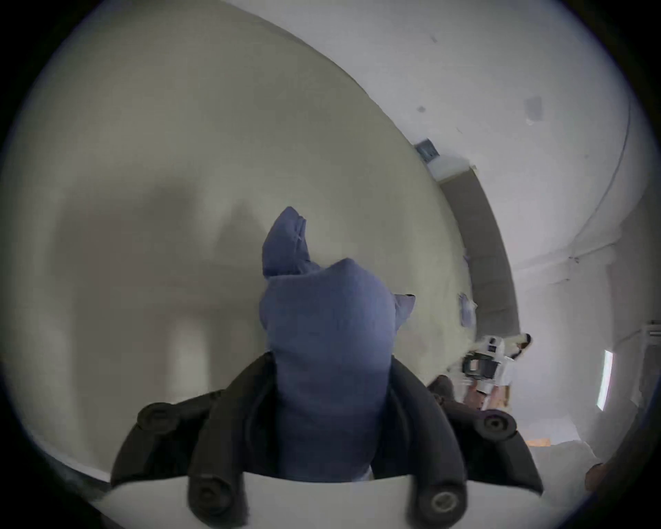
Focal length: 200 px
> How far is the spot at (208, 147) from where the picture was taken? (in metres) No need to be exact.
about 0.13 m
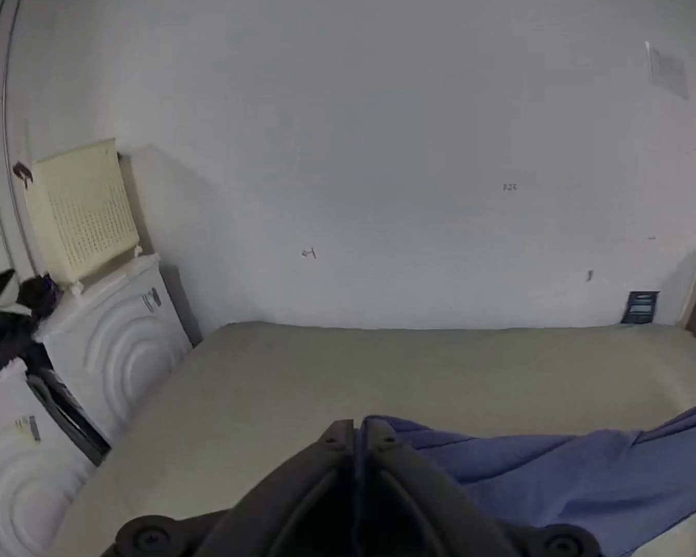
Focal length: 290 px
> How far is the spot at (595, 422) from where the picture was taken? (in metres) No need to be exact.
about 0.47 m
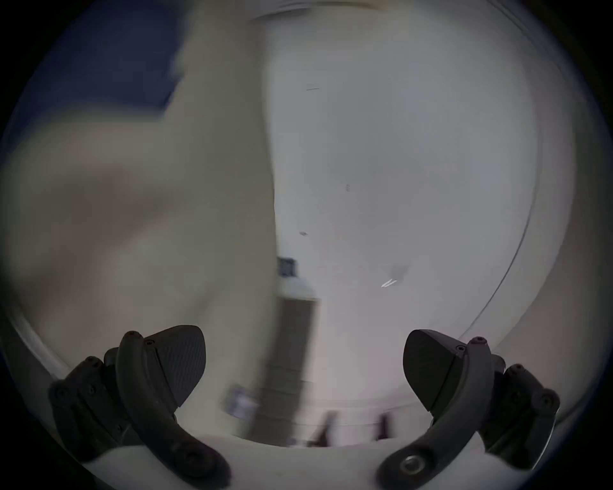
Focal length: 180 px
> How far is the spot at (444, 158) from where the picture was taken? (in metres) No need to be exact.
about 0.90 m
